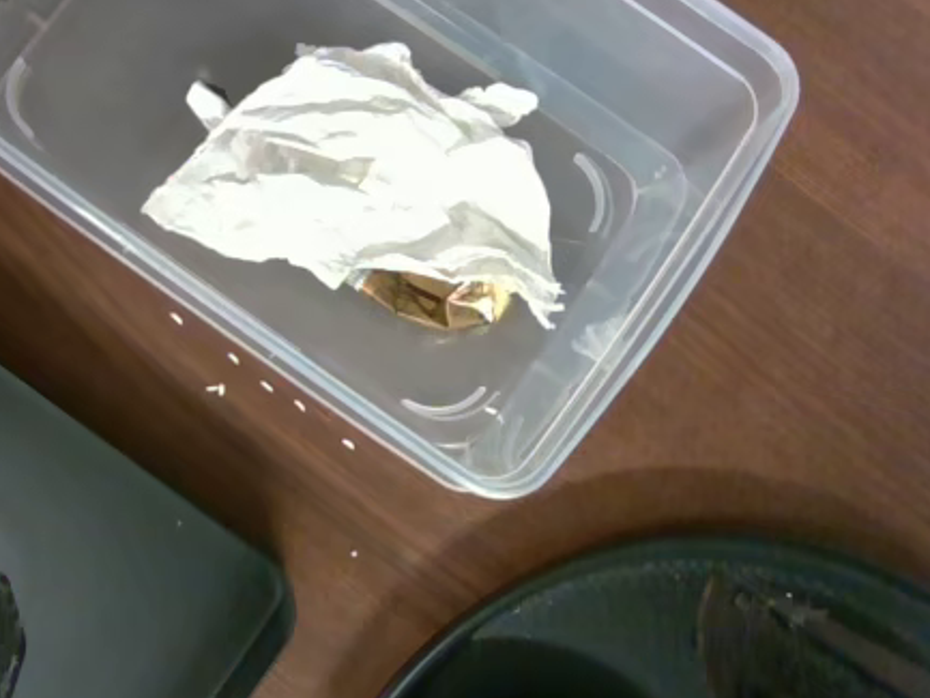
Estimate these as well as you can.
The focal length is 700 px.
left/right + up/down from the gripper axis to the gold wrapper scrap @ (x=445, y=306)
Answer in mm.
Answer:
The gripper should go 34 mm to the right and 38 mm down.
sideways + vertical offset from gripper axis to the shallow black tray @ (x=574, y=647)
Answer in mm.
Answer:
The alignment correction needed for the shallow black tray @ (x=574, y=647) in the end effector's frame is 93 mm to the right and 179 mm down.
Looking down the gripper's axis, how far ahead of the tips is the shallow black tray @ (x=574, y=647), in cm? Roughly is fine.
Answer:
Still 15 cm.
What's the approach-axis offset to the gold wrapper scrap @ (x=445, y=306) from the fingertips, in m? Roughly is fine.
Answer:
Something like 0.21 m.
